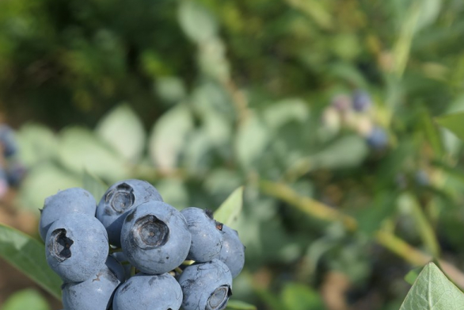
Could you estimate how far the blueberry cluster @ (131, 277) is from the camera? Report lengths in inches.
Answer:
about 7.8 in
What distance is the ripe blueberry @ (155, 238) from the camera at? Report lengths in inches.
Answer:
about 7.6 in
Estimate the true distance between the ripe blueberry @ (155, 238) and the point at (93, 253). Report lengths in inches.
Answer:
about 0.6 in
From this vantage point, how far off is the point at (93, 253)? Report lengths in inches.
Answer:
about 7.7 in
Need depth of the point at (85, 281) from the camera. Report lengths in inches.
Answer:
about 7.9 in
